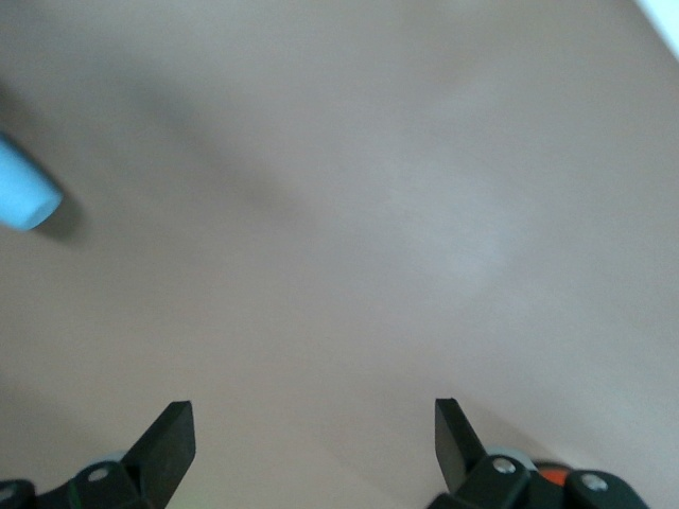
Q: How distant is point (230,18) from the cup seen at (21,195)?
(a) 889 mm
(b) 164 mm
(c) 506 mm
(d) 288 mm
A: d
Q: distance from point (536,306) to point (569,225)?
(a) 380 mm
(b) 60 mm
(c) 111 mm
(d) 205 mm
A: c
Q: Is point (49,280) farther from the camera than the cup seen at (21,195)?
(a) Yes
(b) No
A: a
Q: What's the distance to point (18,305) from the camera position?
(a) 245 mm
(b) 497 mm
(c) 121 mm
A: b
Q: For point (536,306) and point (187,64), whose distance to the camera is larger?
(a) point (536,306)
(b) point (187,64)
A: a
